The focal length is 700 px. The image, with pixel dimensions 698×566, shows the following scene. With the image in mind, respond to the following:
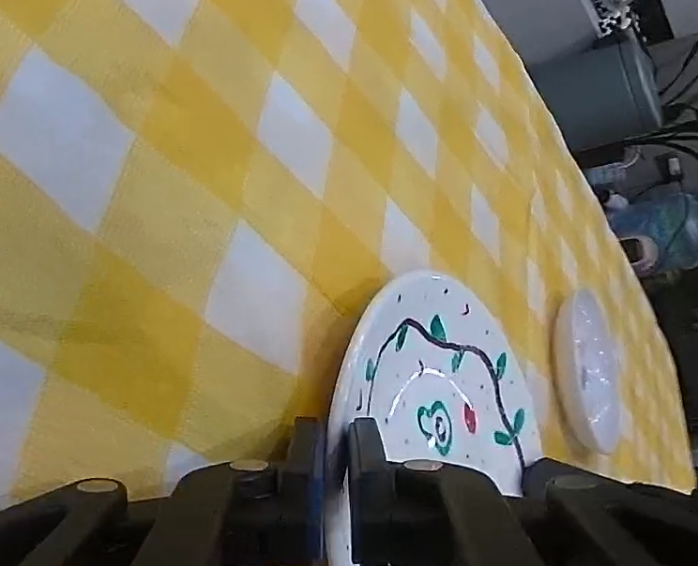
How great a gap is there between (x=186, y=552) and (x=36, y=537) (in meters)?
0.022

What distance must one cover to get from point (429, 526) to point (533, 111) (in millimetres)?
372

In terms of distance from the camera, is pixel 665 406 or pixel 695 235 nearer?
pixel 665 406

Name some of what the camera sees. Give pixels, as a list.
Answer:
- small white plate (591,385)

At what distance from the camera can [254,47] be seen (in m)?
0.186

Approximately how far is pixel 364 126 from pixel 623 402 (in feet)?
1.158

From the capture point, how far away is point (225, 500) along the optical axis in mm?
98

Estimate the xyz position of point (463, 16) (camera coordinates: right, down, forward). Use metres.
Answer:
(0.062, -0.143, 0.354)

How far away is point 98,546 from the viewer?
0.084 meters

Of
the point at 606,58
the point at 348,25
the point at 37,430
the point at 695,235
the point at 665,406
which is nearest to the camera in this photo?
the point at 37,430

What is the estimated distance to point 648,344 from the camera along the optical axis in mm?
633

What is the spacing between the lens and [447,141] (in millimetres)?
291

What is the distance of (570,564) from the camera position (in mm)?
83

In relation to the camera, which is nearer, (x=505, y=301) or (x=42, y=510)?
(x=42, y=510)

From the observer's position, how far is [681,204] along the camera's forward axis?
2308mm

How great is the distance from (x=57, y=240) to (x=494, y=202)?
0.787 feet

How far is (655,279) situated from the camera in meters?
2.824

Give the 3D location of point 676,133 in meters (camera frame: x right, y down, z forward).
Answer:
(1.001, -0.453, 1.942)
